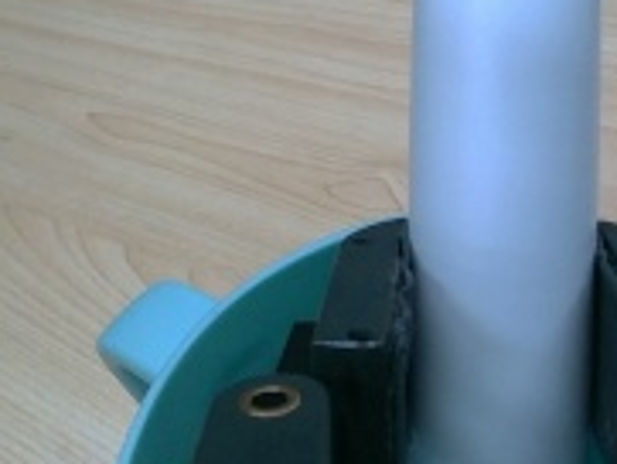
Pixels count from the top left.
Where along the depth axis is pixel column 533, row 359, counting from the camera?
1) 0.019 metres
2) 0.085 metres
3) 0.180 metres
4) 0.040 metres
Answer: 2
Is pixel column 564, row 288 more remote from the camera than pixel column 305, row 134?
1) No
2) Yes
Answer: 1
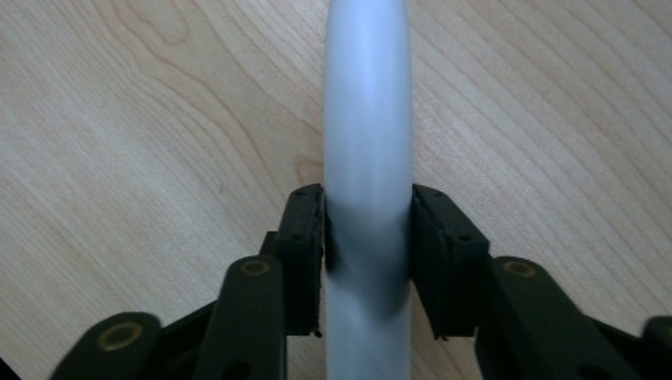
Where along the depth axis is pixel column 53, row 353, counting from the camera?
1) 0.043 metres
2) 0.073 metres
3) 0.215 metres
4) 0.125 metres
Answer: 4
Is pixel column 306, row 319 more remote from the camera than pixel column 449, row 361?
1) Yes
2) No
Answer: 2
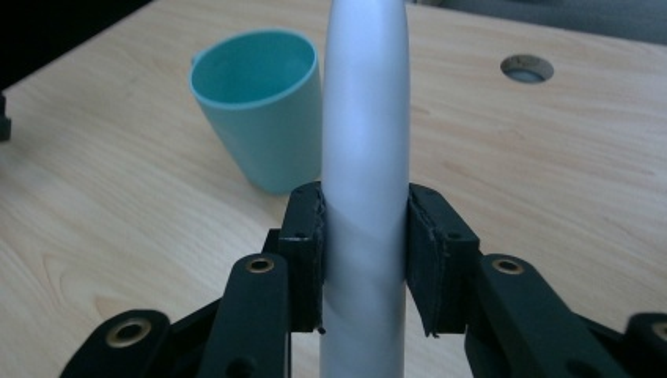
Where along the depth axis is pixel column 71, row 27, counting from the camera?
1) 0.849 metres
2) 0.241 metres
3) 0.452 metres
4) 0.128 metres
Answer: 1
Is pixel column 419, row 19 more remote from the camera than pixel column 634, row 296?
1) No
2) Yes
Answer: 2
